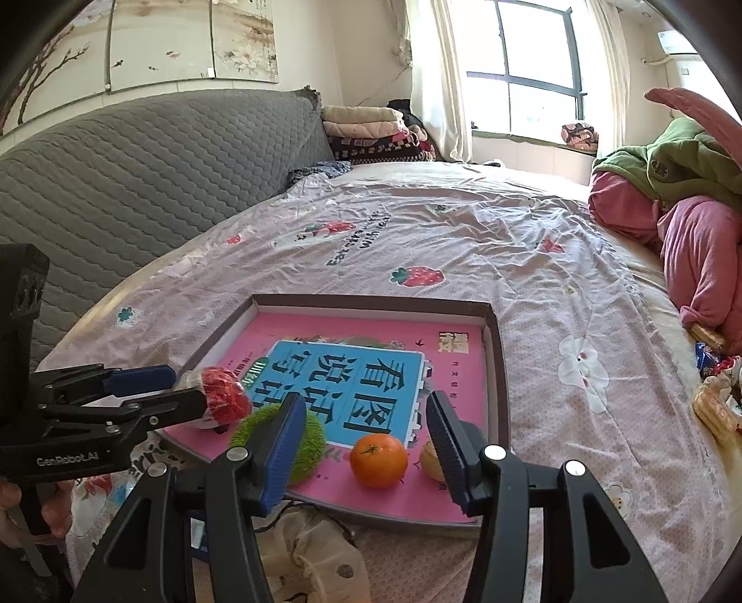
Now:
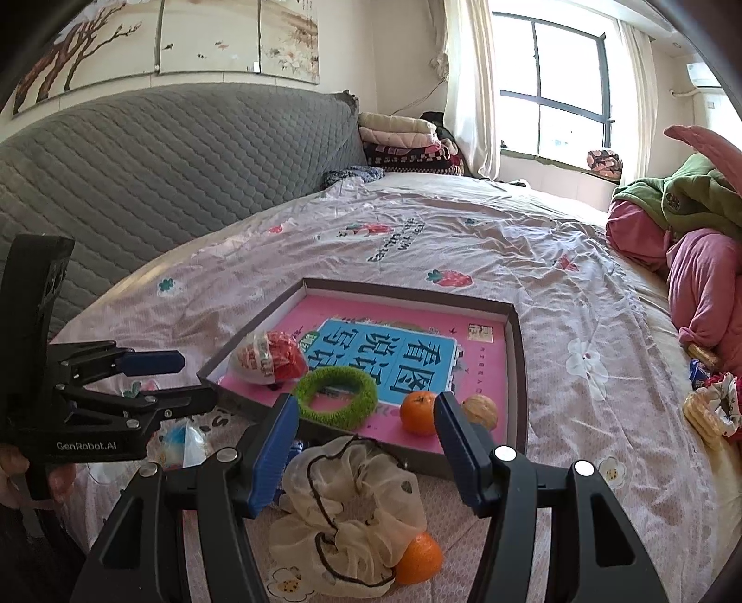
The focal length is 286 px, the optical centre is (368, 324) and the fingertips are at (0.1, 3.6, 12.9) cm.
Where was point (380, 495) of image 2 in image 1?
[319, 575]
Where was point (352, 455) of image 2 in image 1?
[287, 525]
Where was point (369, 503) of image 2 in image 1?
[308, 582]
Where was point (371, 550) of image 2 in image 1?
out of view
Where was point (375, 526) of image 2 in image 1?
out of view
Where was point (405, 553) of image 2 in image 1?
out of view
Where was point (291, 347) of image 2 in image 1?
[228, 386]
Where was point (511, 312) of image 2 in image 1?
[488, 313]
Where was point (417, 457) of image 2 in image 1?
[368, 520]
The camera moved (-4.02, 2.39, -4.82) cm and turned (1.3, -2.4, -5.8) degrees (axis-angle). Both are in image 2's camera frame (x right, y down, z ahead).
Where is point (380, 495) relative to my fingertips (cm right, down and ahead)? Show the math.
Match in image 1: (319, 575)
Lens distortion: too large to triangulate
Estimated depth ≈ 13.7 cm
Right of the camera ≈ 0.6 cm
Down from the camera ≈ 9.4 cm
Offset = (right, down, depth) - fingertips = (0.6, 9.4, 13.7) - (0.1, 3.6, 12.9) = (0.5, 5.8, 0.8) cm
Between the fingers? no
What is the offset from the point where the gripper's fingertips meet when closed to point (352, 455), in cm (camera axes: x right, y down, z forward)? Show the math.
Match in image 1: (287, 525)
Lens distortion: too large to triangulate
Estimated depth ≈ 16.6 cm
Right of the camera ≈ -1.0 cm
Down from the camera ≈ 8.2 cm
Offset = (right, down, depth) - fingertips = (-1.0, 8.2, 16.6) - (0.1, 3.6, 12.9) = (-1.1, 4.6, 3.7) cm
Between the fingers? no
